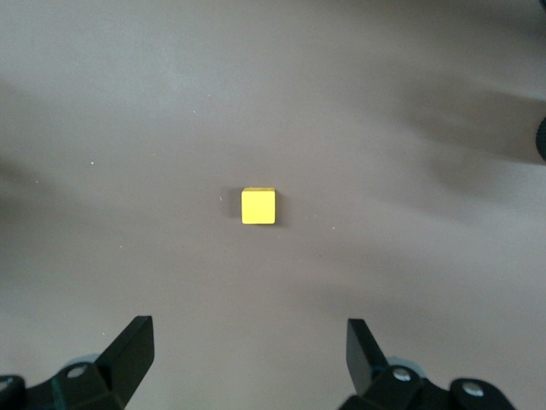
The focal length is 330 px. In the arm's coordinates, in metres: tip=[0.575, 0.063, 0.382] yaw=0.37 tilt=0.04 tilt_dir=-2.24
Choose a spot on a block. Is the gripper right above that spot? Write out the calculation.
Block: pixel (258, 206)
Where the gripper would land: (274, 215)
Error right in the picture: about -0.025 m
Error up in the picture: about 0.014 m
Picture right, in the arm's axes = (cos(yaw), sin(yaw)) = (cos(0.37), sin(0.37)) = (0.932, 0.362)
Picture up, in the arm's axes = (-sin(yaw), cos(yaw)) = (-0.362, 0.932)
Move = error right * picture right + error up * picture up = -0.025 * (0.932, 0.362) + 0.014 * (-0.362, 0.932) = (-0.028, 0.004) m
New position = tip + move = (0.575, 0.063) + (-0.028, 0.004) = (0.547, 0.067) m
Length of the move = sqrt((-0.028)^2 + 0.004^2) = 0.028 m
Lined up (within 0.02 m)? 0.028 >= 0.02, so no
